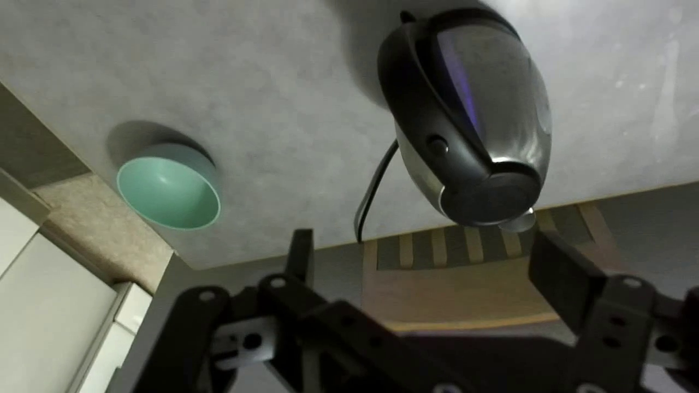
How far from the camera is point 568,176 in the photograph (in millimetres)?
616

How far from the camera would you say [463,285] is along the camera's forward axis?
640mm

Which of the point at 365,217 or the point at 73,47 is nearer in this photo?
the point at 73,47

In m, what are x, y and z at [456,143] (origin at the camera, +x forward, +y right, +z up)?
(0.304, 0.080, 0.042)

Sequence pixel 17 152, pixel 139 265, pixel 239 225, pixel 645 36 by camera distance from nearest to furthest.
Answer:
pixel 645 36
pixel 239 225
pixel 17 152
pixel 139 265

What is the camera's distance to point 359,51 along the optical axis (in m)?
0.487

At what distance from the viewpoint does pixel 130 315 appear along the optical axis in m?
2.188

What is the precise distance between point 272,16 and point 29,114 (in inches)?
56.05

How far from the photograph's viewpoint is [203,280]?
0.889 m

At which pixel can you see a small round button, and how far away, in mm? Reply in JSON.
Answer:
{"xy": [436, 145], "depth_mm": 307}

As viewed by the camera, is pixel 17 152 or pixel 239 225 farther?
pixel 17 152

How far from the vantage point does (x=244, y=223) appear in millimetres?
736

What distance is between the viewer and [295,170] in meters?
0.632

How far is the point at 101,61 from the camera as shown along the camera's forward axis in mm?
518

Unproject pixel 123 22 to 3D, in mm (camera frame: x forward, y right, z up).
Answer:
(479, -272, 211)

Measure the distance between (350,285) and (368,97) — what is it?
357 millimetres

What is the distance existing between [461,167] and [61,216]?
2.079 meters

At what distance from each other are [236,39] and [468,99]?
0.297 meters
